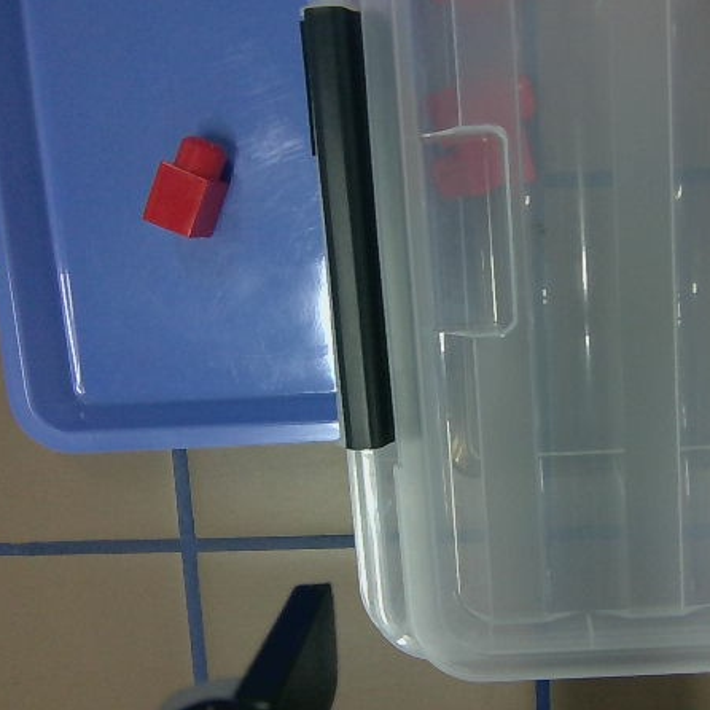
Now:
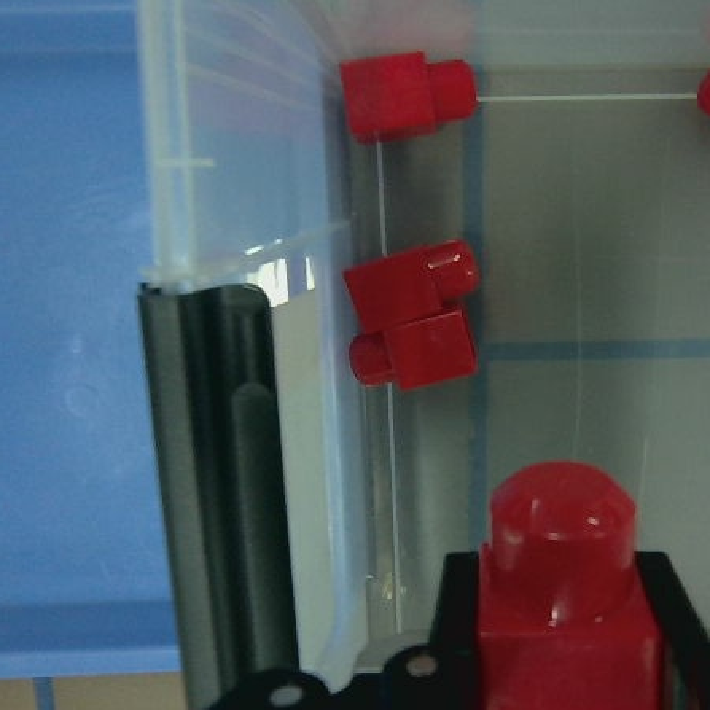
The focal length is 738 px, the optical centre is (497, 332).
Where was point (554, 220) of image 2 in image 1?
[593, 66]
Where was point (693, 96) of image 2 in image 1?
out of view
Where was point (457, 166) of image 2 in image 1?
[514, 24]
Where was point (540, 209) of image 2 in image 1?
[581, 57]
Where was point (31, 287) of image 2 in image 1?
[182, 133]
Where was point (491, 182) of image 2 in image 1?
[541, 36]
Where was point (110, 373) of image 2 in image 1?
[241, 202]
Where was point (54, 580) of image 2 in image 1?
[193, 379]
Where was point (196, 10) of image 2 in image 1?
out of view
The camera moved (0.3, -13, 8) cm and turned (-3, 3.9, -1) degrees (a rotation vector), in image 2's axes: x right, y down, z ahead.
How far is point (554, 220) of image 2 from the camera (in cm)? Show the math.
Same point in image 1: (593, 66)
Lens distortion: small
With the camera's turn undone = (593, 66) rotated by (3, -3.9, 1) degrees = (549, 25)
Parallax in y = 25 − 220 = -195 px
Pixels from centre = 25 − 332 = -307 px
Depth = (focal length × move down − pixels from centre × move ahead) ÷ parallax = (738 × (-13) − (-307) × 8) ÷ (-195) = (-9594 − (-2456)) ÷ (-195) = -7138 ÷ (-195) = 36.6 cm
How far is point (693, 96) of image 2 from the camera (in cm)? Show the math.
Same point in image 1: out of view, so can't triangulate
Estimated depth ≈ 35.8 cm
